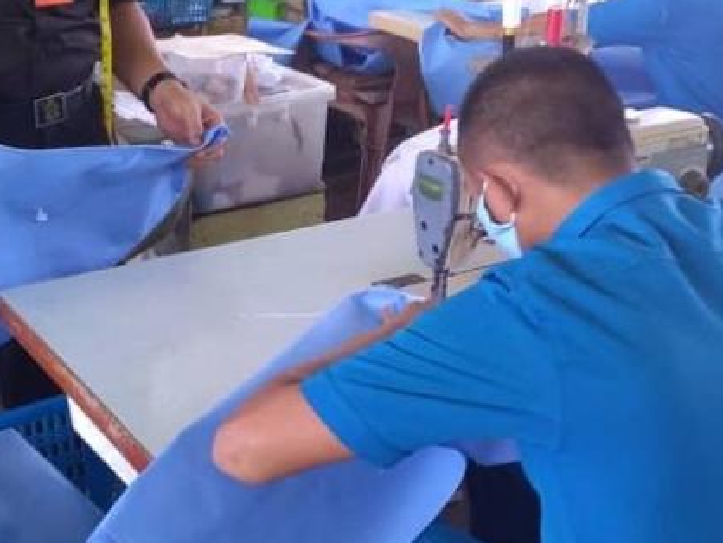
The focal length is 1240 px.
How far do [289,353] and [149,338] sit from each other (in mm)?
245

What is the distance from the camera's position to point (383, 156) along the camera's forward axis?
4.31m

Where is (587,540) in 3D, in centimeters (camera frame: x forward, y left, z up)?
(114, -20, -24)

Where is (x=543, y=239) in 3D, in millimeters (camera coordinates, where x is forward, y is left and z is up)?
(1269, -184, 33)

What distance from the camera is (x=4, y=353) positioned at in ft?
6.44

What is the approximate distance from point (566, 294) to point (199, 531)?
0.47 meters

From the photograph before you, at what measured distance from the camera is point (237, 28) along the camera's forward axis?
4.62 metres

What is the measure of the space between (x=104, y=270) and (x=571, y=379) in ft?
3.01

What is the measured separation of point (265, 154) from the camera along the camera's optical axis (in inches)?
105

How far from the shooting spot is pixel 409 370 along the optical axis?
3.65 feet

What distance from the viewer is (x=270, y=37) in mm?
4717

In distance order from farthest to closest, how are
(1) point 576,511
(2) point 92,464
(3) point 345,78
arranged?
(3) point 345,78 → (2) point 92,464 → (1) point 576,511

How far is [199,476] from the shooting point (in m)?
1.27

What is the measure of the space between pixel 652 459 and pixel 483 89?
0.44 meters

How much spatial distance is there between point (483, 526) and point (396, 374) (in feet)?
2.66

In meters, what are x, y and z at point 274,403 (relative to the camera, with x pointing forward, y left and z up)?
(1.21, 0.09, -0.13)

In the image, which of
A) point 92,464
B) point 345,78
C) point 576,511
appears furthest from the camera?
point 345,78

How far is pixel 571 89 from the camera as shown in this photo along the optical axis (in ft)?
4.17

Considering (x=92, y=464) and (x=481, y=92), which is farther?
(x=92, y=464)

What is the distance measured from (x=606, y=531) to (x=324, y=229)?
96cm

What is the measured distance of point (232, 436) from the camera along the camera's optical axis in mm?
1226
